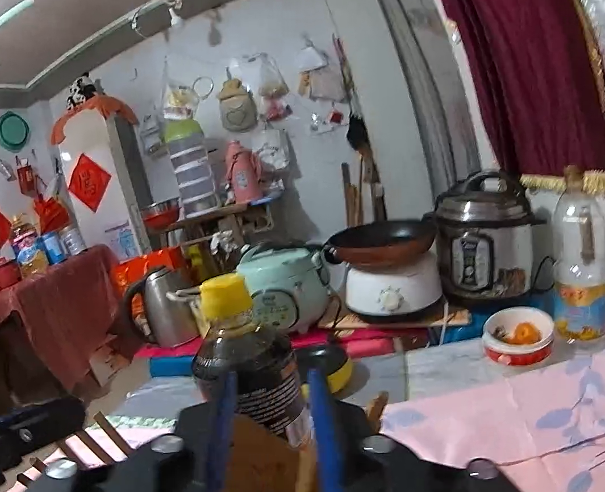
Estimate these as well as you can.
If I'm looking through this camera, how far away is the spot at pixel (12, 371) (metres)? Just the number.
1.56
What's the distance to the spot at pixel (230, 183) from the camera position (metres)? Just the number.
2.03
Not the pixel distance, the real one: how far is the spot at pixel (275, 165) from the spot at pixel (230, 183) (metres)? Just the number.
0.32
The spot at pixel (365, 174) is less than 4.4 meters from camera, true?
yes
